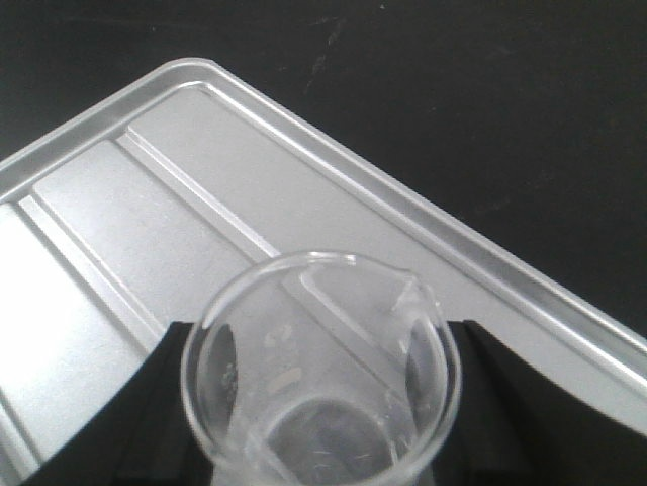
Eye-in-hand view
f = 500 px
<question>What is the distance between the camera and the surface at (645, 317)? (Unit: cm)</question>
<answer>15.3 cm</answer>
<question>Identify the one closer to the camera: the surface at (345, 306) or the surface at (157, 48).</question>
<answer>the surface at (345, 306)</answer>
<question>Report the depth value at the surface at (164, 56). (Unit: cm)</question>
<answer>23.8 cm</answer>
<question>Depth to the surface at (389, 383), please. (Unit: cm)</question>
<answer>15.9 cm</answer>
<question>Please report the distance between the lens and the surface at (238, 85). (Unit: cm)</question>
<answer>21.0 cm</answer>
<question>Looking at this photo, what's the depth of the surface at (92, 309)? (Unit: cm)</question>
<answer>16.0 cm</answer>
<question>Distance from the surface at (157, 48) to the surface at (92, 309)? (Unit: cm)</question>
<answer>14.0 cm</answer>
